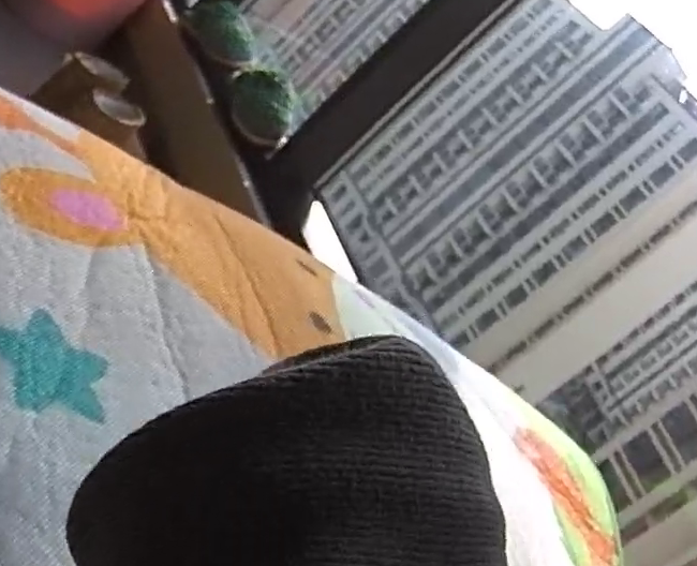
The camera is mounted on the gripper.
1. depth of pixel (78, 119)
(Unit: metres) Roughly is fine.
The depth is 1.39 metres.
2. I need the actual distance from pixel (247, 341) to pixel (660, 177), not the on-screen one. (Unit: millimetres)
Best guess: 1050 millimetres.
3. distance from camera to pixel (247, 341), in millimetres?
It's roughly 333 millimetres from the lens.
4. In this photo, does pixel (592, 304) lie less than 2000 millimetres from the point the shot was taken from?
yes
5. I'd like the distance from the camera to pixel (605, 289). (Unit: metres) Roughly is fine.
It's about 1.24 metres away.
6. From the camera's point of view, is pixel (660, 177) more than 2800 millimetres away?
no
